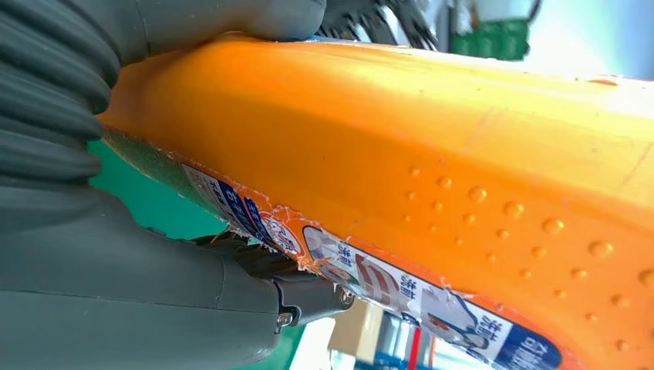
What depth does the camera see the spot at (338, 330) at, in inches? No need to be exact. around 29in
